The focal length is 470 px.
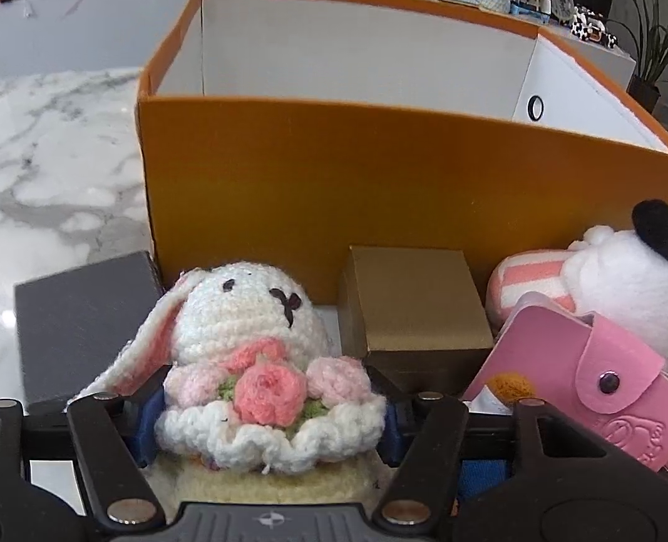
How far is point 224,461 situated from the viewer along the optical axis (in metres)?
0.094

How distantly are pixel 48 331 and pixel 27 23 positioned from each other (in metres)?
1.493

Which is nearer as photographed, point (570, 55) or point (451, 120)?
point (451, 120)

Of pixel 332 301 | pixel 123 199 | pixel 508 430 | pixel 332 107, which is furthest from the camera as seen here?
pixel 123 199

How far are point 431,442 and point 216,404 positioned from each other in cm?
4.8

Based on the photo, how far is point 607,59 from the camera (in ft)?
4.465

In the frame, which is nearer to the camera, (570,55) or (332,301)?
(332,301)

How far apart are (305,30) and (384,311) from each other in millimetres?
251

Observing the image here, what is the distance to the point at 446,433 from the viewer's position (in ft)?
0.285

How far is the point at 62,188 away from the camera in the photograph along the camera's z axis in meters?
0.286

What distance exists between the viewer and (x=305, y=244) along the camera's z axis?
0.213 meters

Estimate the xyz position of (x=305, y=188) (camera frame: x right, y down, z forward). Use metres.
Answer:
(-0.011, -0.034, 0.190)

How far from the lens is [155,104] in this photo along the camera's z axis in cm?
15.5

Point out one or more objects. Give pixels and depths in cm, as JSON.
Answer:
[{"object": "orange box", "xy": [394, 184], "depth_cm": 19.3}, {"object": "crocheted white bunny", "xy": [250, 347], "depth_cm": 12.5}]

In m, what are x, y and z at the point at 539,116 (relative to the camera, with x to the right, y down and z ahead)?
(0.184, -0.133, 0.369)

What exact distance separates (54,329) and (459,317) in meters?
0.175

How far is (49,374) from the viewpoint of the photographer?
0.520ft

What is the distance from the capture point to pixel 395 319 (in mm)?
192
